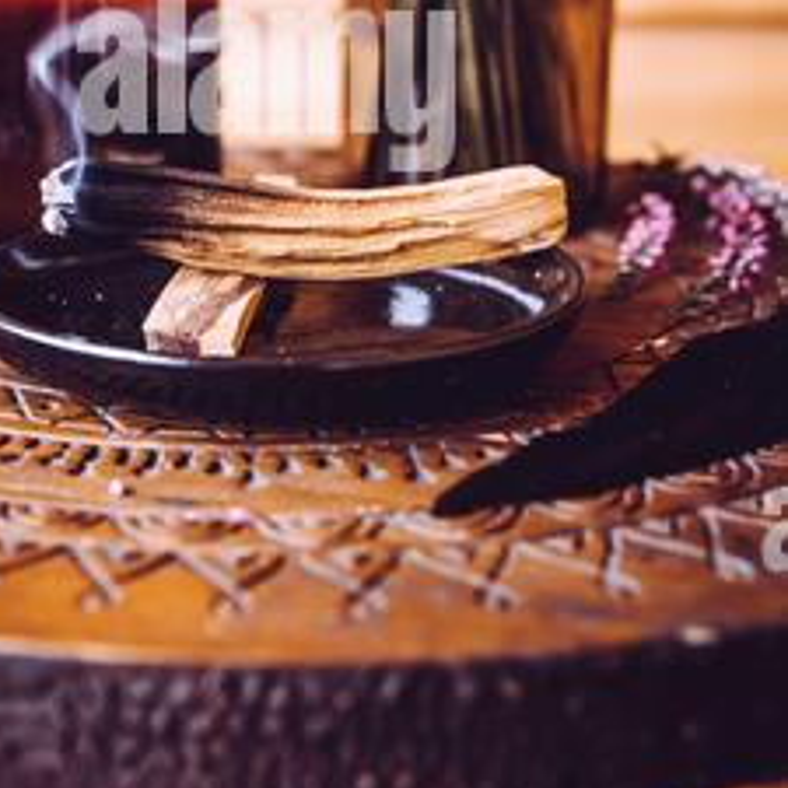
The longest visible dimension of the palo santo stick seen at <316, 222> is 12.4 cm.
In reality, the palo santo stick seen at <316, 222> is 2.1 cm wide.
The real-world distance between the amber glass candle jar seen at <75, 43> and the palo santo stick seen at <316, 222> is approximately 9.9 cm.
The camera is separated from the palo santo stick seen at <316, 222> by 55.9 cm.
